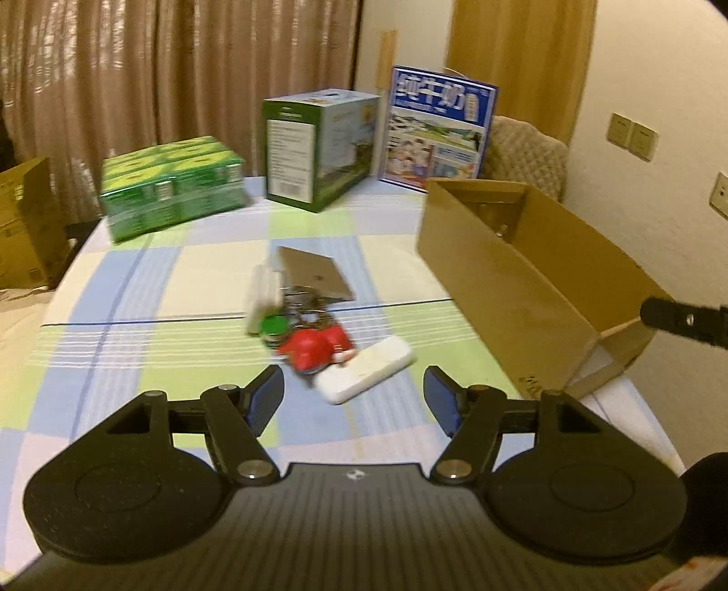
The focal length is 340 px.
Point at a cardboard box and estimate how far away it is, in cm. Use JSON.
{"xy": [523, 282], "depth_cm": 31.0}
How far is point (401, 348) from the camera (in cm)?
36.3
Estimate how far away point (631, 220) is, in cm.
69.7
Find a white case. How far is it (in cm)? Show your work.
Location: (366, 371)
Opposite edges: (353, 351), (372, 387)
Apparent size = sqrt((372 - 353)**2 + (387 - 351)**2) = 41 px
Physical size ~ 4.3 cm
Distance from the camera = focal length * physical size / apparent size = 340 * 4.3 / 41 = 35.7 cm
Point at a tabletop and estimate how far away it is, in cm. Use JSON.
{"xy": [137, 282], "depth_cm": 42.0}
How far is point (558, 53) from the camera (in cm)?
65.8
